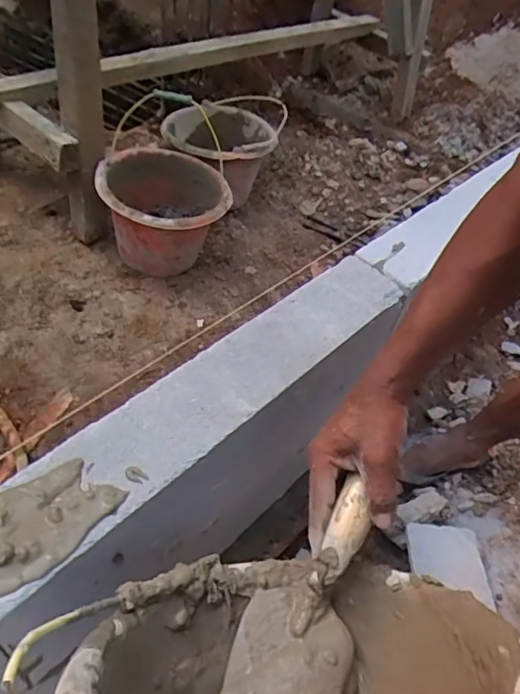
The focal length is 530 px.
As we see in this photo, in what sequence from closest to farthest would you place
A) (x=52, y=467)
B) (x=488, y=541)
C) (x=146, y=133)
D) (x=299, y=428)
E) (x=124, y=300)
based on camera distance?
(x=52, y=467) → (x=299, y=428) → (x=488, y=541) → (x=124, y=300) → (x=146, y=133)

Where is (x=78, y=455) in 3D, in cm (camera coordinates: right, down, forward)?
(-17.1, 10.2, 49.8)

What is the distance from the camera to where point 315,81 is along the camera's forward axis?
2.210 m

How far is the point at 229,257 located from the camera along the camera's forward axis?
1388 mm

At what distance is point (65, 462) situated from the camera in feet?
1.609

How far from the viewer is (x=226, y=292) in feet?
4.207

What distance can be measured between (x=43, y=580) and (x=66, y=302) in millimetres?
878

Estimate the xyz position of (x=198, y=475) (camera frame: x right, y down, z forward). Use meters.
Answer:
(-0.062, 0.131, 0.537)

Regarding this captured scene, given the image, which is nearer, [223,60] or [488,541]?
[488,541]

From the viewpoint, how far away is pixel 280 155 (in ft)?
5.759

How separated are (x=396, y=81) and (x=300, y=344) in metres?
1.876

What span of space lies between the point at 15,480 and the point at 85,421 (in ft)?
1.782

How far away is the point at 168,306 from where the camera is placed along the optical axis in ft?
4.023

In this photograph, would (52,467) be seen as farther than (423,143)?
No

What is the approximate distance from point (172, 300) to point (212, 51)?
92.4 cm

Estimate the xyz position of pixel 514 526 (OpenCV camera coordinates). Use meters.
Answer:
(0.427, 0.301, 0.890)

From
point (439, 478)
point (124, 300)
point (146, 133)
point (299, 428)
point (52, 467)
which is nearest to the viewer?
point (52, 467)

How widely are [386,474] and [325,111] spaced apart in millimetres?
1980

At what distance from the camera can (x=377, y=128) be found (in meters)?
2.063

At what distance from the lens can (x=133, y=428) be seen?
0.529 meters

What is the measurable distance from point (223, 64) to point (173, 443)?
5.263 ft

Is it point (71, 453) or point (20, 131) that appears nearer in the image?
point (71, 453)

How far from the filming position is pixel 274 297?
1.321m
